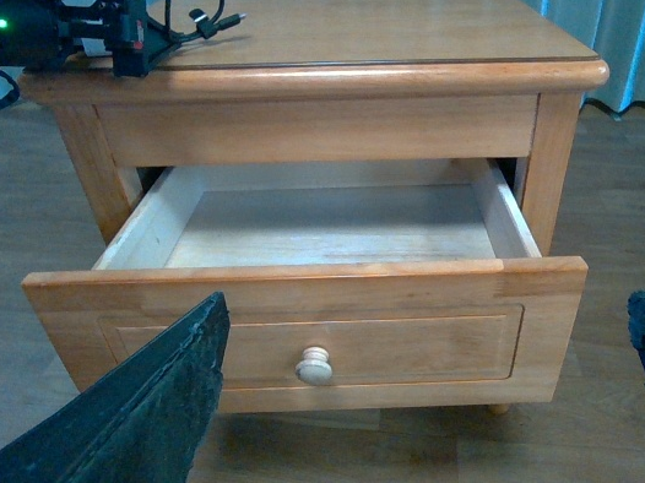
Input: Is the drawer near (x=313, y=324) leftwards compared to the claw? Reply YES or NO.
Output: YES
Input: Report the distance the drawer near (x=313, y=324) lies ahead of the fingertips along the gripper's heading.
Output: approximately 16.8 centimeters
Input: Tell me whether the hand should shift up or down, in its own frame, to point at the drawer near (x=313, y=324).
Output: down
